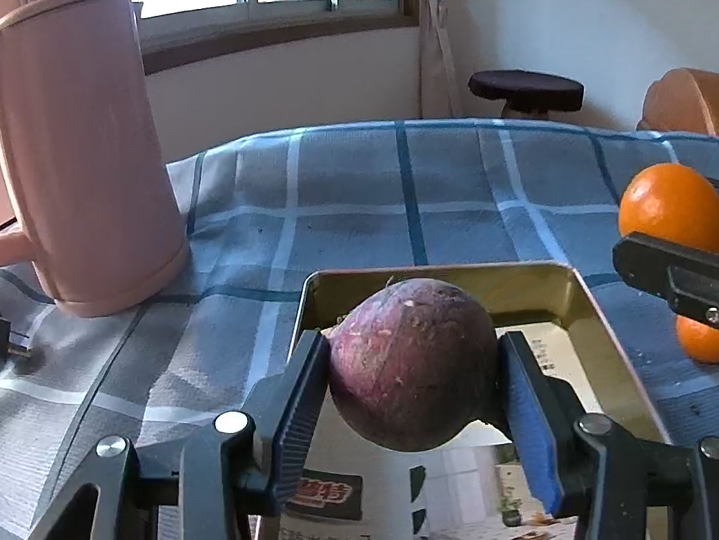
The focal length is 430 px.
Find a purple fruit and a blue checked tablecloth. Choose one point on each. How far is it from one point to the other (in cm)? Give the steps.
Purple fruit: at (411, 362), depth ≈ 9.5 cm
Blue checked tablecloth: at (440, 183), depth ≈ 37.7 cm
Difference in the image plane ≈ 7.8 cm
Depth difference = 37.7 − 9.5 = 28.2 cm
Straight-line distance = √(difference in the image plane² + depth difference²) = √(7.8² + 28.2²) = 29.3 cm
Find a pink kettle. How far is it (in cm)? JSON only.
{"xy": [80, 156], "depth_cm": 21.3}
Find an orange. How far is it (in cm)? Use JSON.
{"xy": [674, 207], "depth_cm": 10.6}
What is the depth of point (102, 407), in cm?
17.3
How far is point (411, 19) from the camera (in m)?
2.163
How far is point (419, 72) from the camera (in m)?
2.391
